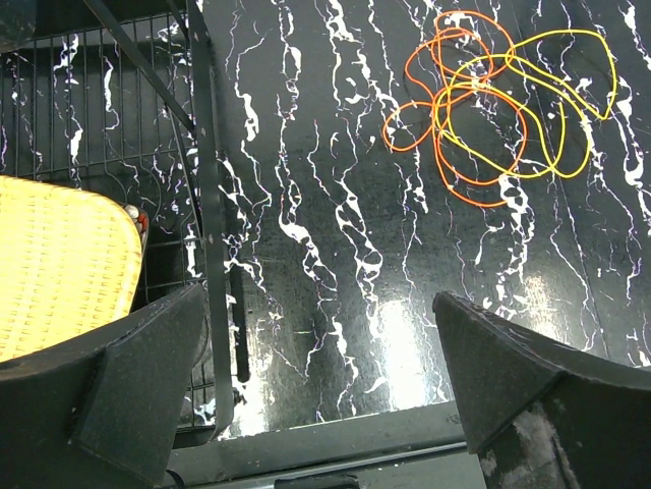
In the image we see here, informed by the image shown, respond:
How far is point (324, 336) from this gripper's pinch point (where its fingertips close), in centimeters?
22.1

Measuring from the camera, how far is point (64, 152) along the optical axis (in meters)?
0.391

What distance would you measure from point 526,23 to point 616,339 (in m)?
0.340

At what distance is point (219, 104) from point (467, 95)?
25.7 cm

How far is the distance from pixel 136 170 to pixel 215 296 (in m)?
0.170

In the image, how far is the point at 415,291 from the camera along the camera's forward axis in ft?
1.217

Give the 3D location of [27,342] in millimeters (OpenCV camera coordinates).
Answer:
(-234, 74, 307)

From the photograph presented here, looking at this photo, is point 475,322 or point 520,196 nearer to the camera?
point 475,322

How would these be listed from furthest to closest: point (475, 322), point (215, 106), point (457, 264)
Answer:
point (215, 106)
point (457, 264)
point (475, 322)

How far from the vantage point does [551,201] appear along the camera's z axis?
0.390m

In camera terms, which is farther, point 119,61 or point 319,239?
point 119,61

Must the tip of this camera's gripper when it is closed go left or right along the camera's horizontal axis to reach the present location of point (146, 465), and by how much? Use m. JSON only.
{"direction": "left", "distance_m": 0.044}

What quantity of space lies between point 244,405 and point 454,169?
11.75 inches

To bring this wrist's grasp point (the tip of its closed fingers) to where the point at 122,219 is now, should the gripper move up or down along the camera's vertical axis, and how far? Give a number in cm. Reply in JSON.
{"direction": "up", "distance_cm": 4.3}

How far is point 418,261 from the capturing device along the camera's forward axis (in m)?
0.376

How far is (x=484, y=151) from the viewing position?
399mm

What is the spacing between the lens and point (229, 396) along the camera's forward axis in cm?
32.7

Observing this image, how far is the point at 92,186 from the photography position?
38.5cm

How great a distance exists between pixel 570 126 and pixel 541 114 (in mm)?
31

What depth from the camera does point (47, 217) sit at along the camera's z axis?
0.325 meters

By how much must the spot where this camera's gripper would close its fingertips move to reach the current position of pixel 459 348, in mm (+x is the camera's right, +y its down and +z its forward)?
(44, 13, -22)

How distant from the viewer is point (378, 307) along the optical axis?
36.8 centimetres

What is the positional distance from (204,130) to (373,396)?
0.909ft

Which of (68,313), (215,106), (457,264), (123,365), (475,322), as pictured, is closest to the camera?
(123,365)

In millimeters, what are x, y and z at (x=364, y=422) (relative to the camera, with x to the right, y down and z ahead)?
(33, 154, 351)

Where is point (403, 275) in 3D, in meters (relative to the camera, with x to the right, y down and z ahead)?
(0.072, 0.026, 0.373)

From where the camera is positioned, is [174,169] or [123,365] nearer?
[123,365]
